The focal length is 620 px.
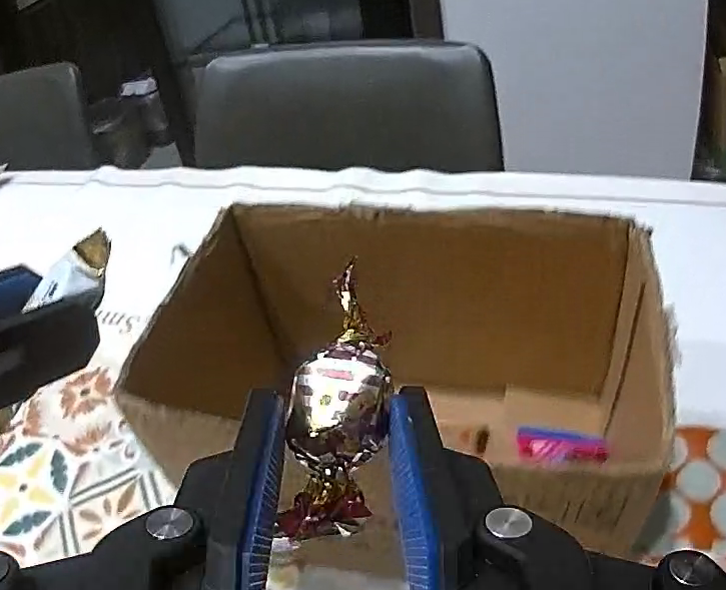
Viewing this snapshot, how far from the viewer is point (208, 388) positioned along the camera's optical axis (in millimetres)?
336

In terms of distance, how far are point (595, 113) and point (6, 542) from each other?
4.445 ft

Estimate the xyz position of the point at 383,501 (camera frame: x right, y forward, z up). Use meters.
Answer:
(0.009, 0.253, -0.088)

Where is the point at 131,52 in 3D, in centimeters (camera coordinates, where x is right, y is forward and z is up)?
(-101.4, 242.3, 105.1)

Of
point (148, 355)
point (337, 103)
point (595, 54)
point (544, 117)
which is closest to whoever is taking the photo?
point (148, 355)

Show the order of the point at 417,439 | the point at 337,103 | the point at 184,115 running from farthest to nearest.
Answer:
the point at 184,115 > the point at 337,103 > the point at 417,439

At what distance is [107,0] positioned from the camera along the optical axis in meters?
2.21

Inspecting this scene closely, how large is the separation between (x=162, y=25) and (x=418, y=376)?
1.51 m

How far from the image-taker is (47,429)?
43.8 cm

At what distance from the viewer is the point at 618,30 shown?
1.15 m

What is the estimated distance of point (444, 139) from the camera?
64.6 centimetres

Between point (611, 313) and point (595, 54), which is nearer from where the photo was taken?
point (611, 313)

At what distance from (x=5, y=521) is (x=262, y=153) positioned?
49.9 cm

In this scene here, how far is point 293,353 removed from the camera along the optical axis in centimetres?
42.6

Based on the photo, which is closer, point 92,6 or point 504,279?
point 504,279

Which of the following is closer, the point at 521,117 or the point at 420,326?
the point at 420,326

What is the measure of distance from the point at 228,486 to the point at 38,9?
236.4 centimetres

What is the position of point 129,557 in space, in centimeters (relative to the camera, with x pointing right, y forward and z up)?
(-2.9, 7.0, -3.4)

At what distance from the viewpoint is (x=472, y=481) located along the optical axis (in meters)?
0.09

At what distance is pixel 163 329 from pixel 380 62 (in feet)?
1.52

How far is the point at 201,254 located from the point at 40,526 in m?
0.24

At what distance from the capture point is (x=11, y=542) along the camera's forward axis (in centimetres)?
36.1

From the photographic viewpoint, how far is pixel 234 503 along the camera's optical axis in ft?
0.27
